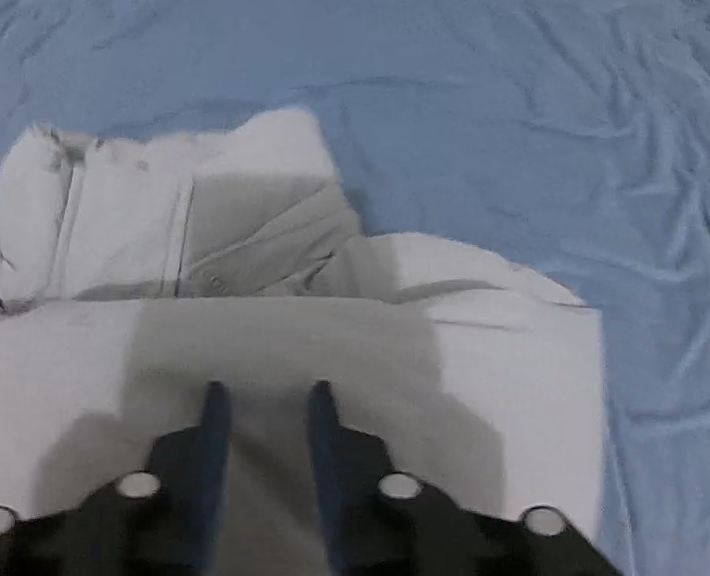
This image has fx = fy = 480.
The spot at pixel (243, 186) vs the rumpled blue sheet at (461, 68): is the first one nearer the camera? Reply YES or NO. YES
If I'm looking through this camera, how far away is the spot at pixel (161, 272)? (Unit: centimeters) It's 20.5 centimeters away.
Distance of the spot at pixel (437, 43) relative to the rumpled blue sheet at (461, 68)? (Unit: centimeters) ~4.4 centimeters
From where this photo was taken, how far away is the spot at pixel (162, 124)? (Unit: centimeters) The depth is 32.5 centimeters.
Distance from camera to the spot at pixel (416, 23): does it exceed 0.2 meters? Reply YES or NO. YES
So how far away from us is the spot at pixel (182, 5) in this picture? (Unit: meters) The spot at pixel (182, 5) sits about 0.443 meters away.
